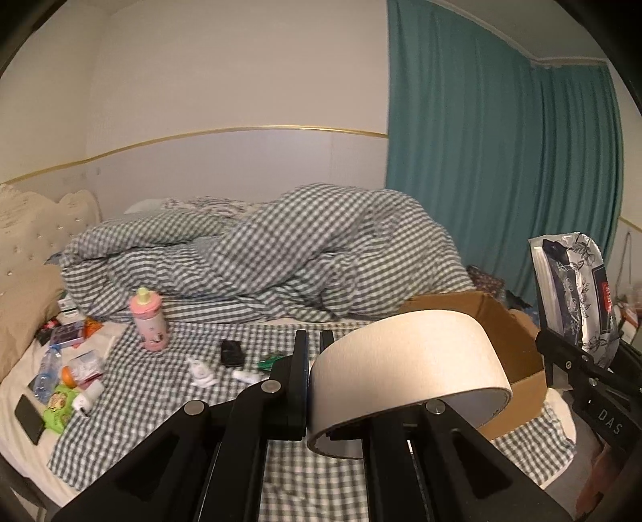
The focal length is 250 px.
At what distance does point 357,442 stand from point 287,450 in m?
0.31

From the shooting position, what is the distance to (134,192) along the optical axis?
1235 mm

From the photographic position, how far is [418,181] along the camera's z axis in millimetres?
1439

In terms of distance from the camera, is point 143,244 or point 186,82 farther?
point 186,82

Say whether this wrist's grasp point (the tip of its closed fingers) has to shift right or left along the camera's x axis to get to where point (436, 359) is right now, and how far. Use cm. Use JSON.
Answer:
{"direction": "right", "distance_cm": 3.8}

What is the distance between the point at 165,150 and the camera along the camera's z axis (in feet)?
3.82

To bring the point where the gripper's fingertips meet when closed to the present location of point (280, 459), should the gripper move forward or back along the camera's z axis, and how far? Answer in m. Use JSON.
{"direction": "forward", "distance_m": 0.188}

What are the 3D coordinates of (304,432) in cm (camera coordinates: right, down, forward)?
(-0.2, 5.0, 6.7)

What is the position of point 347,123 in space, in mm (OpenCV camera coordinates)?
(202, -859, 1210)

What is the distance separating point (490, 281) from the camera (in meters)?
1.71

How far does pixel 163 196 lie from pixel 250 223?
1.11 m

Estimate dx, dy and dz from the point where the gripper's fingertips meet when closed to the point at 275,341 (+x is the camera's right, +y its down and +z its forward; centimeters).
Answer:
(-9.0, 12.7, 45.9)

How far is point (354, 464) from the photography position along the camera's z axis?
12.10 inches

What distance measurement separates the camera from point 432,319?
0.253 feet

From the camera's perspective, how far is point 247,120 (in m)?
1.16

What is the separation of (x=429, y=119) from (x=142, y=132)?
182.4 cm

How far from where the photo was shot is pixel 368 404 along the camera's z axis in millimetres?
63

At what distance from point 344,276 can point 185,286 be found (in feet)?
1.32

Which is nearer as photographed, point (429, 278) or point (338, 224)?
point (338, 224)

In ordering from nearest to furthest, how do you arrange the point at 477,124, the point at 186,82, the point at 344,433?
the point at 344,433
the point at 186,82
the point at 477,124

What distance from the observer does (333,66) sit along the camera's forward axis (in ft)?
3.38

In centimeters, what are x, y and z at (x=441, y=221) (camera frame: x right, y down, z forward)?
(94.9, -38.8, 159.9)

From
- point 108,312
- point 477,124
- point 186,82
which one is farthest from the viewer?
point 477,124

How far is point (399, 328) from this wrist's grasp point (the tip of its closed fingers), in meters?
0.06

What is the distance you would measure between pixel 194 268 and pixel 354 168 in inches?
43.56

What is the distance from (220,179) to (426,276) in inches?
47.29
